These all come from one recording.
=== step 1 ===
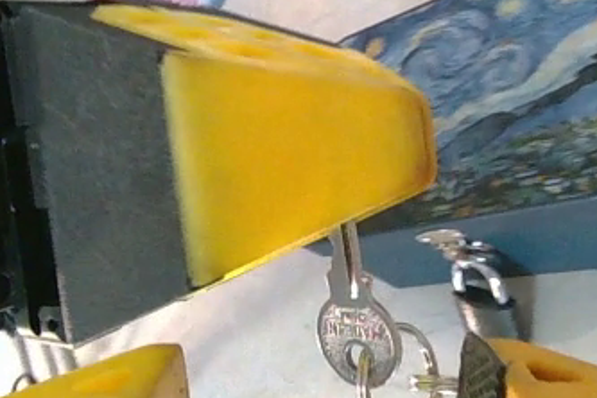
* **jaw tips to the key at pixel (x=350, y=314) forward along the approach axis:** 2.4 cm.
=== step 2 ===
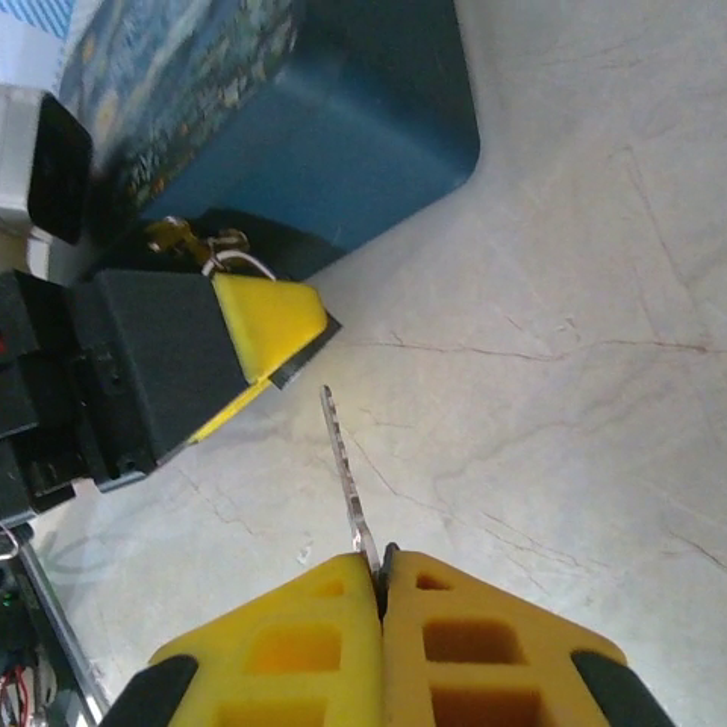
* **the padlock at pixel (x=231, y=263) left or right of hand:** Left.
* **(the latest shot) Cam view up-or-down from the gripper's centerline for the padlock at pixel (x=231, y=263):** Up.
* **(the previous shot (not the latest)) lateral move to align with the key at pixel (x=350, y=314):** Right: 0.4 cm.
